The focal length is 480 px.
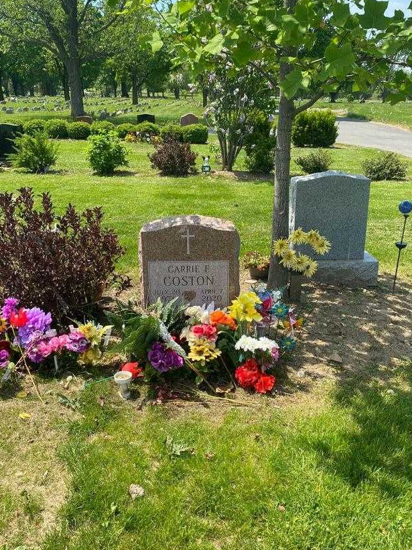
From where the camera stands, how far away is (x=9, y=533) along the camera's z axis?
2.77 meters

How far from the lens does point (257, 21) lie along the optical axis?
3594 mm

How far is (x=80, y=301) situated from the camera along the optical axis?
5007mm

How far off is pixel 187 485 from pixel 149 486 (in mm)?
245

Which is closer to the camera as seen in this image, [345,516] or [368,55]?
[345,516]

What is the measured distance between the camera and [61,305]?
484 cm

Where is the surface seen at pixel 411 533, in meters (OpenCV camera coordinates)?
(1.19, 1.49, 2.79)

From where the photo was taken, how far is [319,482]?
10.2 feet

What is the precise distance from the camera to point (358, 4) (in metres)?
3.52

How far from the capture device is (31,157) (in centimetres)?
1412

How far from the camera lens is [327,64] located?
314 cm

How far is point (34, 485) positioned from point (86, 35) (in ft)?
112

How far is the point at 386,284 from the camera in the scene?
21.2 feet

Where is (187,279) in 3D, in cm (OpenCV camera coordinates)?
(-19, 4, 500)

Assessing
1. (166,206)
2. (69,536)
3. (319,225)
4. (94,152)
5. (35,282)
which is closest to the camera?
(69,536)

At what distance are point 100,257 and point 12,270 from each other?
35.7 inches

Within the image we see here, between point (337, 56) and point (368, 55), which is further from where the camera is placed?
point (368, 55)

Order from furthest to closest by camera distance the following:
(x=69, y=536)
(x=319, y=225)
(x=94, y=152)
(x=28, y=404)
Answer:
(x=94, y=152)
(x=319, y=225)
(x=28, y=404)
(x=69, y=536)

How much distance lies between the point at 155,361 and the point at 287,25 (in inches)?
107

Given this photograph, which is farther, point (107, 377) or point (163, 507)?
point (107, 377)

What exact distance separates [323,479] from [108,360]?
226 centimetres

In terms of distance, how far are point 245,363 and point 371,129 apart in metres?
33.0

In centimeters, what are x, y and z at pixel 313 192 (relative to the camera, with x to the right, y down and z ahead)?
(141, -107, 629)
